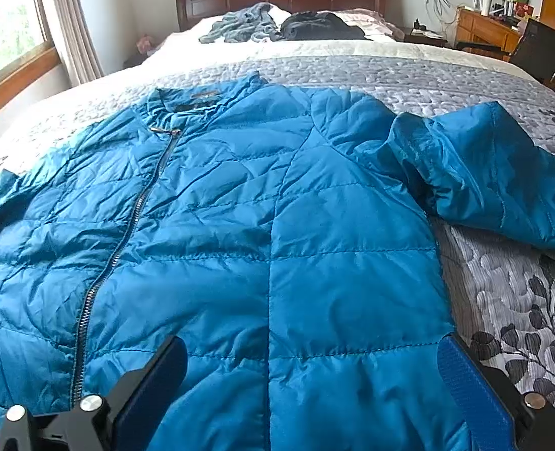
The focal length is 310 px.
<question>How do the spot at (x=215, y=318) and the spot at (x=328, y=204) compare, which is closer to the camera?</question>
<answer>Between the spot at (x=215, y=318) and the spot at (x=328, y=204), the one that comes first in depth is the spot at (x=215, y=318).</answer>
<question>Is the spot at (x=210, y=30) in front of the spot at (x=136, y=264), as seen from the camera? Write 1 for yes and 0 for no.</question>
<answer>0</answer>
<question>From this vantage point, how far off is the spot at (x=271, y=382)?</question>
<answer>The spot at (x=271, y=382) appears at a camera distance of 13.8cm.</answer>
